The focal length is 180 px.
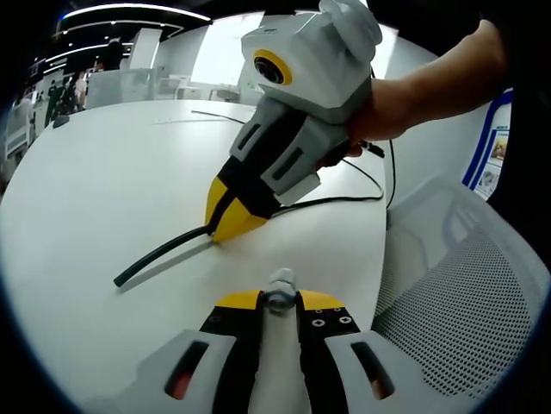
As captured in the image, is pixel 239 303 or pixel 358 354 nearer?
pixel 358 354

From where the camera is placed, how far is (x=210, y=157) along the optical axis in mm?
291

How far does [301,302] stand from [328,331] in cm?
3.4

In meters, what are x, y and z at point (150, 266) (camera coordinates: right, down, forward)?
(-0.098, 0.043, 0.109)

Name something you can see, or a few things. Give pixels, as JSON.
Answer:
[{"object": "cable gland", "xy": [280, 284]}]

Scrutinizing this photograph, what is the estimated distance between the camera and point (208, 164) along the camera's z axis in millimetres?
268

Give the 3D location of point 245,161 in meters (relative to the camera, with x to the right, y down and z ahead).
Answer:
(-0.026, -0.038, 0.142)

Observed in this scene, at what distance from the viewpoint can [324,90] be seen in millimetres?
78

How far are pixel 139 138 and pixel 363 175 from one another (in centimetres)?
63.4

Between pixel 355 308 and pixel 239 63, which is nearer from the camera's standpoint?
pixel 355 308

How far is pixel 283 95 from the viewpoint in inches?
4.29

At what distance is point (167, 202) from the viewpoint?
0.558ft

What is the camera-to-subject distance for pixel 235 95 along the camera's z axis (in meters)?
2.80

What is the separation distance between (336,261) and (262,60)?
0.619 ft

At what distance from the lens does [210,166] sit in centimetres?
26.4

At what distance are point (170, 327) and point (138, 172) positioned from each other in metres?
0.21

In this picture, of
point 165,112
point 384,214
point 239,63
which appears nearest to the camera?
point 384,214

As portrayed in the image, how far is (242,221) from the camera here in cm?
13.4
